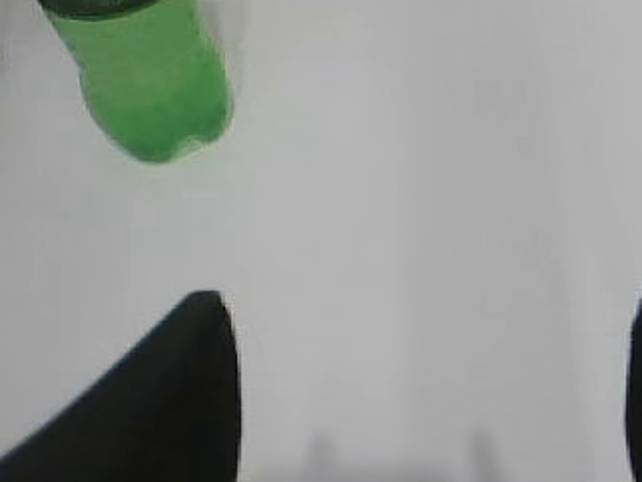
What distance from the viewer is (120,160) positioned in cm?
41.1

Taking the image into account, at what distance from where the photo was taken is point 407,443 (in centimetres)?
32.5

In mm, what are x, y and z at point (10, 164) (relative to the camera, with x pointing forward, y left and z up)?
(418, 124, 32)

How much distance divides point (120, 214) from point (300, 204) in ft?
0.229

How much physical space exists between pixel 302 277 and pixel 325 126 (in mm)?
73

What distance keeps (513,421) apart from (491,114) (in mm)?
134

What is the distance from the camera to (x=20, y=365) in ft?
1.193

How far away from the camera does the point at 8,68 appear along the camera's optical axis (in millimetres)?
450

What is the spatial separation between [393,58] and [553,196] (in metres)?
0.100

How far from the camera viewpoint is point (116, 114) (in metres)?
0.380

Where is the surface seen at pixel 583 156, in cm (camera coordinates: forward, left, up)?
(37.9, -10.4, 3.3)

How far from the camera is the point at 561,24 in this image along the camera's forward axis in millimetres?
420

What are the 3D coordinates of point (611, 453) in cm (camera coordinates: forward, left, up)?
(31.2, -9.3, -6.8)

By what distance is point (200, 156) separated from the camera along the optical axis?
406mm

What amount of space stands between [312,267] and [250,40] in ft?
0.414

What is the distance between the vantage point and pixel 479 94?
1.326ft

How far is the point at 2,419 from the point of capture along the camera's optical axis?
353mm

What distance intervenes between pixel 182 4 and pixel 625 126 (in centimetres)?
17.9
